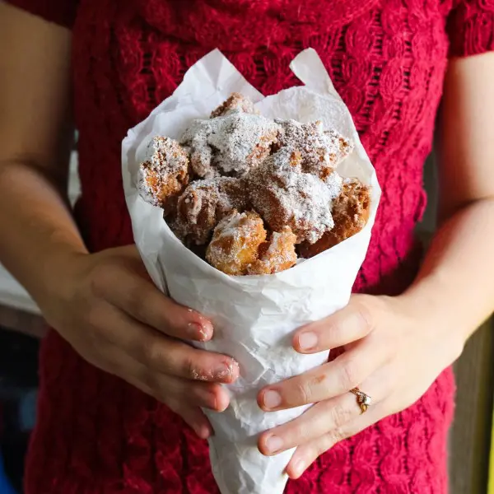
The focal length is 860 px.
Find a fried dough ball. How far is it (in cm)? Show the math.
Pixel: (230, 143)
Opposite edges: (191, 152), (280, 131)
Span in pixels = sqrt((280 - 191)^2 + (152 - 131)^2) = 91 px
Physical span: about 5.6 cm
Distance = focal length * physical span / span in pixels = 860 * 5.6 / 91 = 52.9 cm
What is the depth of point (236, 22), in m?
0.64
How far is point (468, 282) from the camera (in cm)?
66.1
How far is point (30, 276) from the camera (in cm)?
67.8
